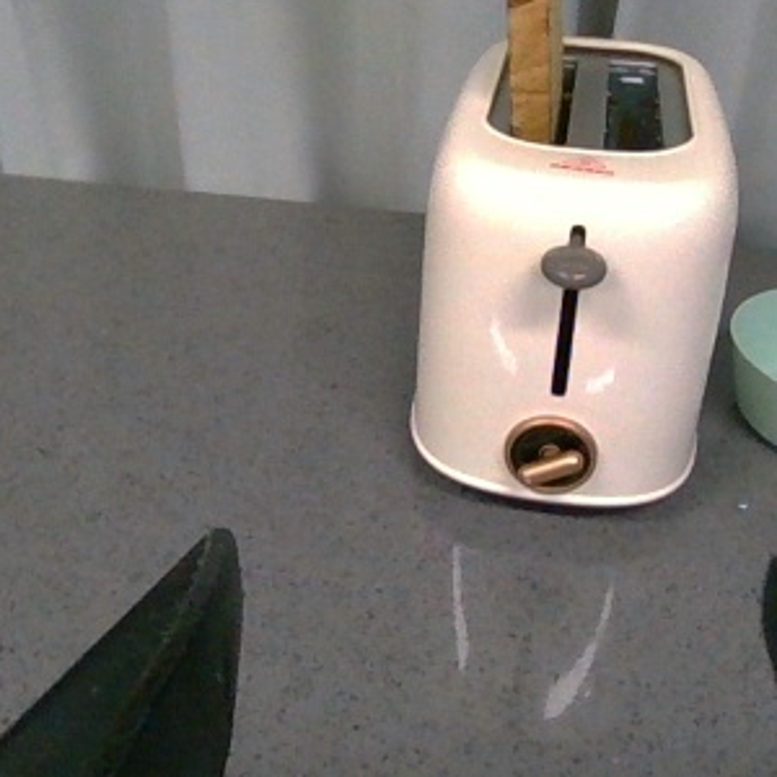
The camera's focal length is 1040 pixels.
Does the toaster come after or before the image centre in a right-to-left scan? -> Before.
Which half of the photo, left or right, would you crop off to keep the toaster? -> Left.
